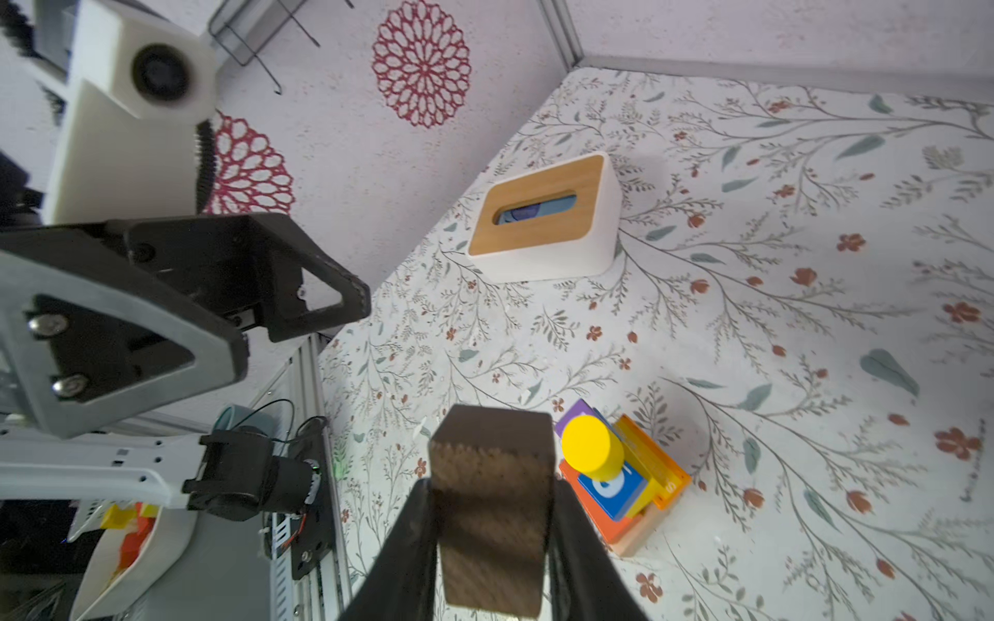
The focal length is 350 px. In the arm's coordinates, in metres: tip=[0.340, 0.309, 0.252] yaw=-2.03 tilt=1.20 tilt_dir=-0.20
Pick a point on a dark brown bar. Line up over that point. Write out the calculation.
Dark brown bar: pixel (493, 485)
Where the gripper would land: (490, 499)
Gap right in the picture ≈ 0.011 m
Gap up in the picture ≈ 0.000 m
Picture right, in the arm's axes = (cos(yaw), sin(yaw)) = (cos(-2.03), sin(-2.03)) = (-0.443, -0.896)
Picture up, in the arm's axes = (-sin(yaw), cos(yaw)) = (0.896, -0.443)
Move = gap right * picture right + gap up * picture up = 0.011 * (-0.443, -0.896) + 0.000 * (0.896, -0.443) = (-0.005, -0.010) m
Goal = tip + move = (0.340, 0.309) + (-0.005, -0.010) = (0.335, 0.299) m
Distance to move = sqrt((-0.005)^2 + (-0.010)^2) = 0.011 m
Already lined up (within 0.02 m)? 0.011 < 0.02, so yes
